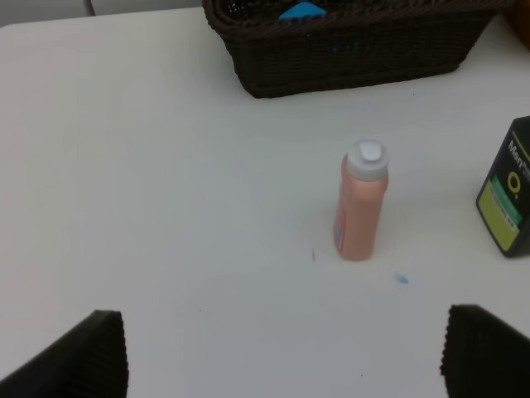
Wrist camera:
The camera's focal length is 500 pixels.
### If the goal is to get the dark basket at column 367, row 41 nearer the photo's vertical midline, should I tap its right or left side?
right

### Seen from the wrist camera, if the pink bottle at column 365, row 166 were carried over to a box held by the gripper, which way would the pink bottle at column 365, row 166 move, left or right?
left

